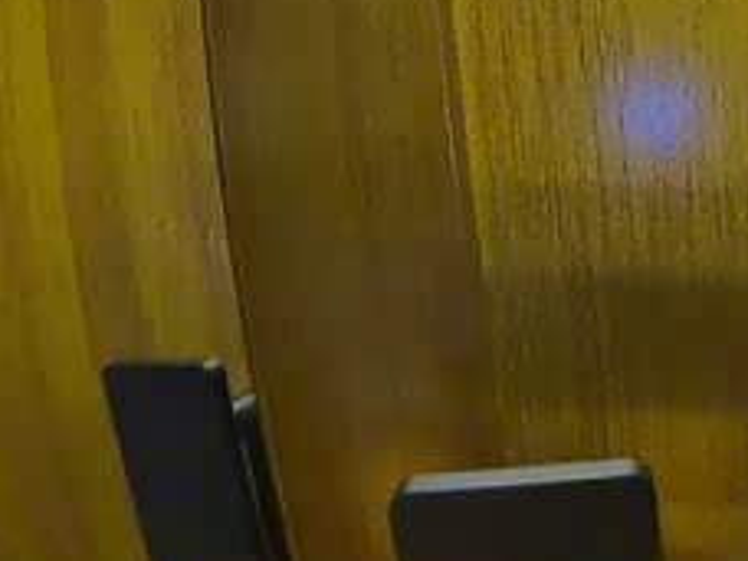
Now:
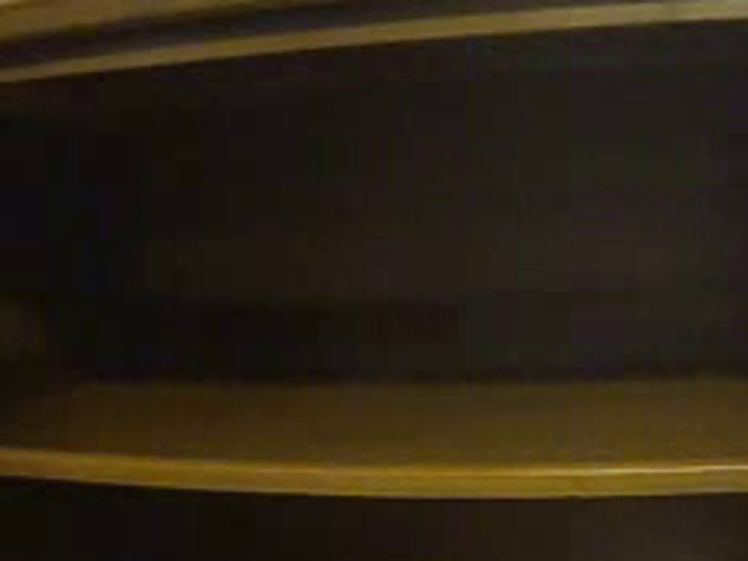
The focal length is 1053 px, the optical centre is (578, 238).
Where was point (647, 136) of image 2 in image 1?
out of view
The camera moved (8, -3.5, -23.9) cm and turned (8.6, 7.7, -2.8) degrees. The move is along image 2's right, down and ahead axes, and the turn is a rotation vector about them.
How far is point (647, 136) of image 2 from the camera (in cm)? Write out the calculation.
In image 1: out of view, so can't triangulate
Depth: about 79.8 cm
